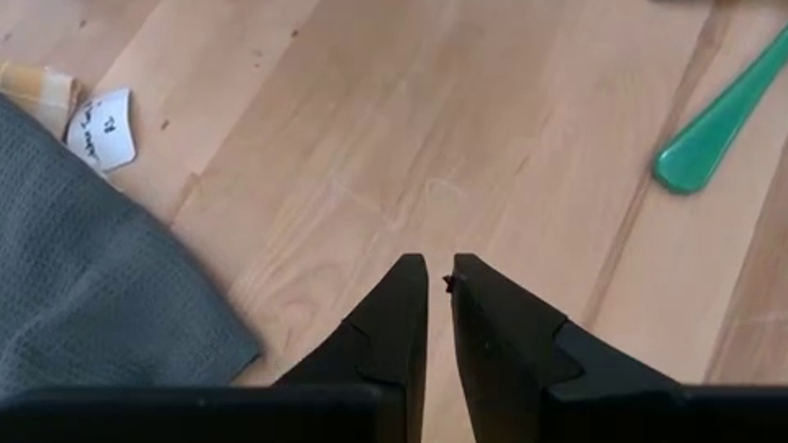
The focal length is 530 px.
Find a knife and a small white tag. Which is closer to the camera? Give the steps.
Knife: pixel (692, 156), depth ~ 22.9 cm
Small white tag: pixel (97, 128), depth ~ 28.4 cm
Comparison: 22.9 < 28.4
Closer to the camera: knife
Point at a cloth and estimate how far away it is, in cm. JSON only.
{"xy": [31, 289], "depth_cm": 23.6}
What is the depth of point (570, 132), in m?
0.247
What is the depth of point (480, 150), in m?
0.251
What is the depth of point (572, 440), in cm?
5.2
